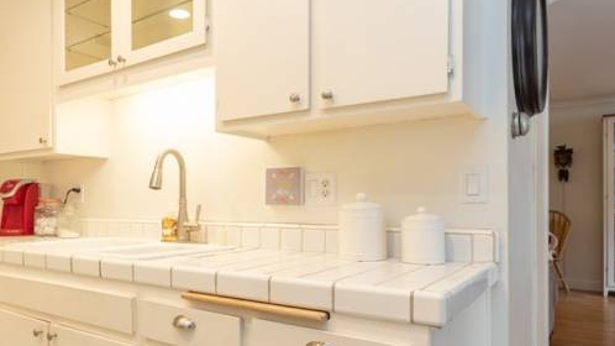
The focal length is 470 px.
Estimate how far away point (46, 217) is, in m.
2.648
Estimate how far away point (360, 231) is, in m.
1.480
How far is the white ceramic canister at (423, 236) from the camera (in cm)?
139.9
